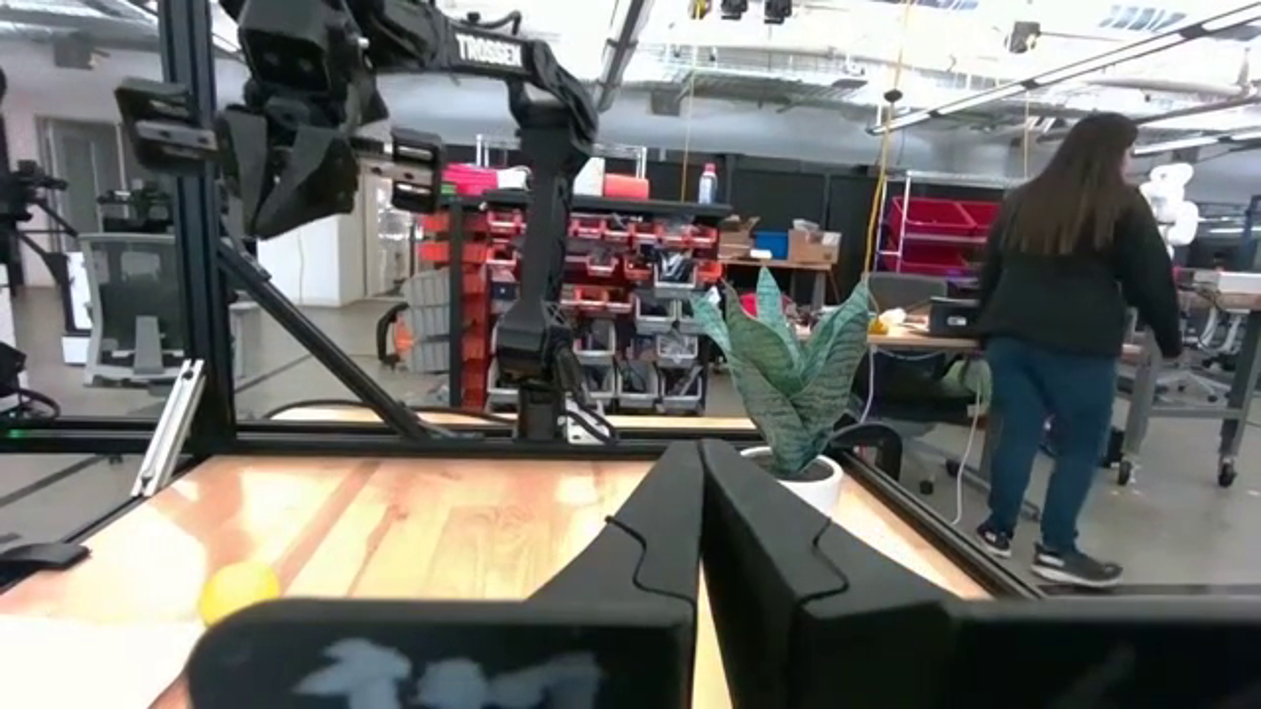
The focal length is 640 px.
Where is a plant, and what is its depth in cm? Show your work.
Location: (791, 373)
Edges: (738, 391), (867, 327)
Apparent size = √((867 - 738)² + (391 - 327)²) = 144 px
Actual size ≈ 11.1 cm
Depth = focal length × actual size / apparent size = 640 × 11.1 / 144 = 49.3 cm
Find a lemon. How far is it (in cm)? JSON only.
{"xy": [243, 583], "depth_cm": 40.1}
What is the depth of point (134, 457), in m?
0.70
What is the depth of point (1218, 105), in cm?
460.8
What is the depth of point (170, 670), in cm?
35.7
